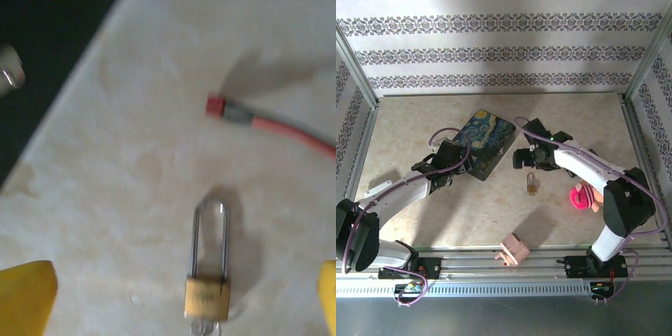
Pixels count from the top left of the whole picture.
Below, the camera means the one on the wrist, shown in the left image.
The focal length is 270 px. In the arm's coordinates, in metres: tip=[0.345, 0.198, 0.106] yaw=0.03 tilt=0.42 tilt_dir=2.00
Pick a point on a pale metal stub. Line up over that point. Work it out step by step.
Pale metal stub: pixel (204, 326)
Spot straight below the gripper: (212, 210)
Offset right in the image ≈ -0.007 m
Offset up in the image ≈ -0.086 m
Image right, in the arm's axes = (cos(yaw), sin(yaw)) = (cos(0.03), sin(0.03)) = (1.000, 0.030)
Image up, in the arm's axes = (-sin(yaw), cos(yaw)) = (-0.030, 1.000)
Move = offset right × image right + offset up × image up = -0.007 × (1.000, 0.030) + (-0.086) × (-0.030, 1.000) = (-0.004, -0.086) m
New position = tip + move = (0.345, 0.198) + (-0.004, -0.086) = (0.341, 0.112) m
Distance to move = √((-0.004)² + (-0.086)²) = 0.086 m
Lined up to begin with (within 0.02 m)? 0.086 ≥ 0.02, so no
